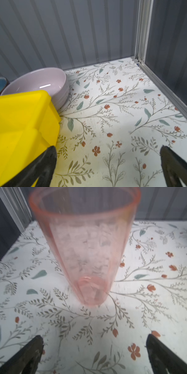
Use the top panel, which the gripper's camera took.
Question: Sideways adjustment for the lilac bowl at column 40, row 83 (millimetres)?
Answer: Left: 214 mm.

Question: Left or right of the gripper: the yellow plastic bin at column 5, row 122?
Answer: Left.

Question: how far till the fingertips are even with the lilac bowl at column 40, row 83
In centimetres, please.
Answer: Around 25.2 cm.

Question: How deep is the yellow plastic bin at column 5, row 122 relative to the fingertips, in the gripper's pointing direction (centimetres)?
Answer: Around 11.8 cm.

